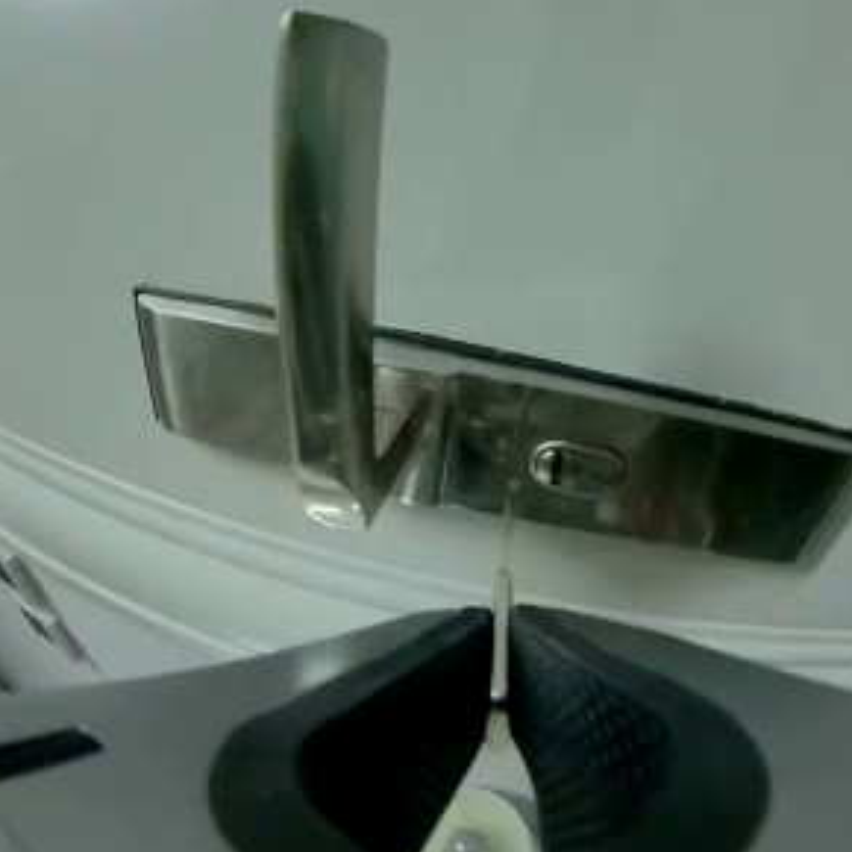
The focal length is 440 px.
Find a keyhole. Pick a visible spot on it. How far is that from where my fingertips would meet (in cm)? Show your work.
Where the fingertips would meet: at (469, 595), depth ~ 10.7 cm
Keyhole: at (574, 468), depth ~ 16.6 cm
Ahead = object depth - fingertip depth = 16.6 - 10.7 = 5.9 cm
Right of the fingertips ~ 3.7 cm
Down from the fingertips ~ -2.2 cm
Total distance = sqrt(ahead**2 + right**2 + down**2) = sqrt(5.9**2 + 3.7**2 + (-2.2)**2) = 7.3 cm
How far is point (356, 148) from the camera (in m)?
0.081
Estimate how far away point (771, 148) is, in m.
0.118
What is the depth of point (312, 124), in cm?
7.4
